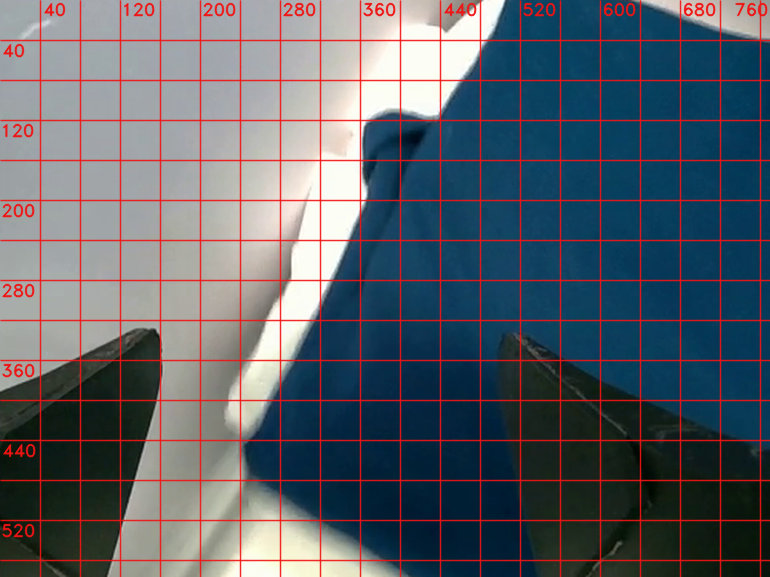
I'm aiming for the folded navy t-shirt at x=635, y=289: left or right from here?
right
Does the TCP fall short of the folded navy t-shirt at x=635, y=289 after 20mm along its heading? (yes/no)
Yes
